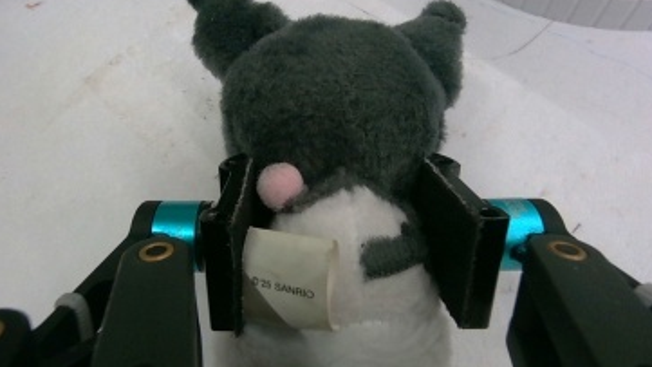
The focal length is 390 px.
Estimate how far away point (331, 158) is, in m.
0.073
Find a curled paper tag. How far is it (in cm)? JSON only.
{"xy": [289, 261], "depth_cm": 6.8}
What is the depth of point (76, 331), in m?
0.063
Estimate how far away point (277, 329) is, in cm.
7.2
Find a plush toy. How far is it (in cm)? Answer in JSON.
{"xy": [340, 85], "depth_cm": 7.3}
